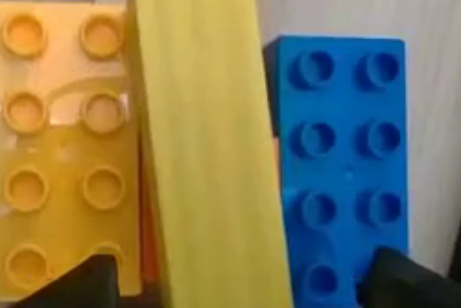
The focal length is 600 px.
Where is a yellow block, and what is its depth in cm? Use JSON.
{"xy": [214, 157], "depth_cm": 11.3}
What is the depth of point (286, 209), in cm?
13.2
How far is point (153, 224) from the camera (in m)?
0.122
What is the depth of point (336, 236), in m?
0.134
